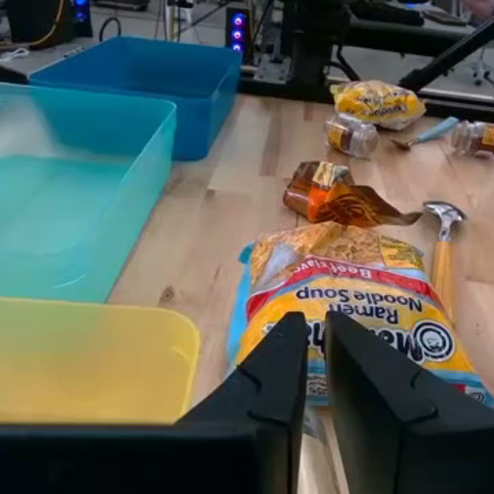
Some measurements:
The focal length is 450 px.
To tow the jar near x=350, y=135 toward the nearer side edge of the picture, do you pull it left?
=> no
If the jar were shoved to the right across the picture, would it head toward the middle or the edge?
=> the edge
